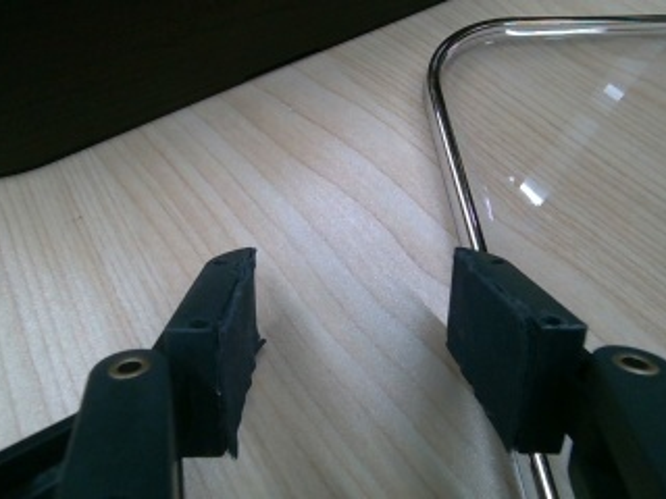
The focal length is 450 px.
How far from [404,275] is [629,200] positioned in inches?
2.82

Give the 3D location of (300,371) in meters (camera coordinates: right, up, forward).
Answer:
(-0.007, -0.028, 0.104)

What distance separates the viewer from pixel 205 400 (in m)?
0.064

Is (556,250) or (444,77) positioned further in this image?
(444,77)

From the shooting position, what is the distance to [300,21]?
150 mm

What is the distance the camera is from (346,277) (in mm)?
117

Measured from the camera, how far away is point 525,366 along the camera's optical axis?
0.219ft

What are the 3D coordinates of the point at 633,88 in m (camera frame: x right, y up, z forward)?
(0.104, 0.056, 0.160)

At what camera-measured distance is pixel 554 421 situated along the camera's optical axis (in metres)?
0.069

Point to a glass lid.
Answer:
[625, 156]

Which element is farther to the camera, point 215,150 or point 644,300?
point 215,150

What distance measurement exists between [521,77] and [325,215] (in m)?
0.091

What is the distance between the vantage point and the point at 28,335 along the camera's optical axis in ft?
0.347

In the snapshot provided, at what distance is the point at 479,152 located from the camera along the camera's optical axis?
142mm

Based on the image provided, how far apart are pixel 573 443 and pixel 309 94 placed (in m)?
0.126

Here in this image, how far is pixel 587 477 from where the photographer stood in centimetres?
6.4

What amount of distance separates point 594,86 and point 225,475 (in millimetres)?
167

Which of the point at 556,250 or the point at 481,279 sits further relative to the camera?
the point at 556,250
